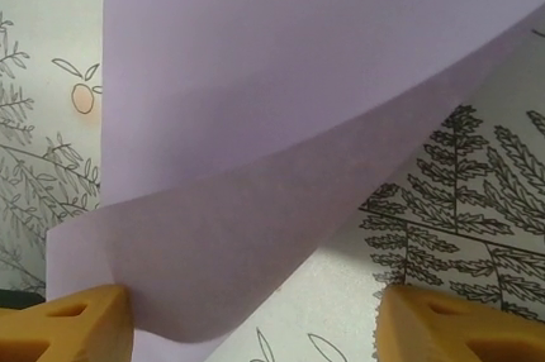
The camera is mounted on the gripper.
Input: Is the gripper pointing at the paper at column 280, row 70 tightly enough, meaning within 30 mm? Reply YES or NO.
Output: NO
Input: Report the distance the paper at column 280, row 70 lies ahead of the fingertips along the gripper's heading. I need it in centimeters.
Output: 1.7 cm
